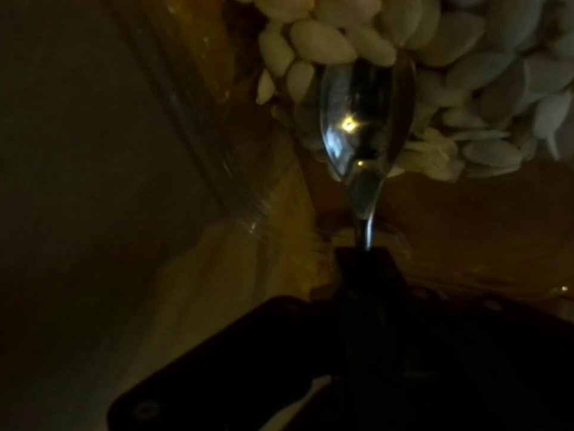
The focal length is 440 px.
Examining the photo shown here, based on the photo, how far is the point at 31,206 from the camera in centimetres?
11.2

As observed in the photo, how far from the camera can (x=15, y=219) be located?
10.9 centimetres

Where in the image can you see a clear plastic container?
(210, 143)

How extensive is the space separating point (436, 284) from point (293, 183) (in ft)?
0.448

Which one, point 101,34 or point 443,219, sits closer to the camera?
point 101,34

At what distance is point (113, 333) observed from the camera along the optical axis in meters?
0.148

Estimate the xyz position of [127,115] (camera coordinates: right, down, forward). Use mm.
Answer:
(-49, -31, 134)

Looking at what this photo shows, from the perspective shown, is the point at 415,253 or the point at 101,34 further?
the point at 415,253

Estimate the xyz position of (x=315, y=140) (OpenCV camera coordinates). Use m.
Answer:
(0.011, -0.029, 0.168)

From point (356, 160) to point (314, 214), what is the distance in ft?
0.426

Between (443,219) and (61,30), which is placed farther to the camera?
(443,219)

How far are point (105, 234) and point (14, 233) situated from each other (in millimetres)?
29

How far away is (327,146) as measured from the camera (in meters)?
0.154

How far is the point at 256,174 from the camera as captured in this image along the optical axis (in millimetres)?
208

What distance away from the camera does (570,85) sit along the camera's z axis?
0.136 metres

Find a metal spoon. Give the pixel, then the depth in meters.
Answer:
[362, 138], 0.152 meters

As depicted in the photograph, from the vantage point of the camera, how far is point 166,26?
0.137 metres

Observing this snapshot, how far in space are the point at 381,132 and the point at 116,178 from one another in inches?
3.47

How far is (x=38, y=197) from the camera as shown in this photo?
11.3 centimetres
